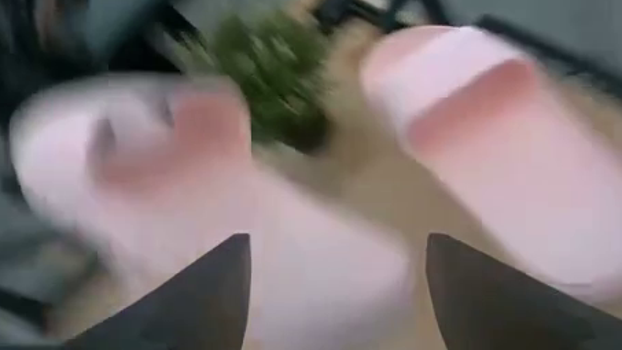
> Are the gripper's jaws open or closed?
The gripper's jaws are open, with a clear gap between them.
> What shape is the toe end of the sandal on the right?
It is rounded.
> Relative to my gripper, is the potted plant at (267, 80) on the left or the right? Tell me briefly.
That's left.
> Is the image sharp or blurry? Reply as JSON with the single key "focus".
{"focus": "blurry"}
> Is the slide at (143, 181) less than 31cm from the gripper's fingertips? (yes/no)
yes
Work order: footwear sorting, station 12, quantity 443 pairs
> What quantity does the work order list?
The work order lists 443 pairs.
